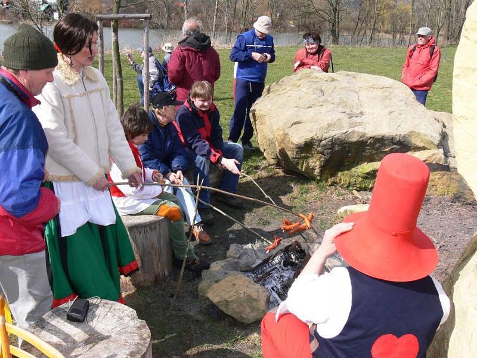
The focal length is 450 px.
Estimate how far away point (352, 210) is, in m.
4.332
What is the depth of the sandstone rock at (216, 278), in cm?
338.9
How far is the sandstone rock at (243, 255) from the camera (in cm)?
391.4
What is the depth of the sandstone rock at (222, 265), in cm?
365.8
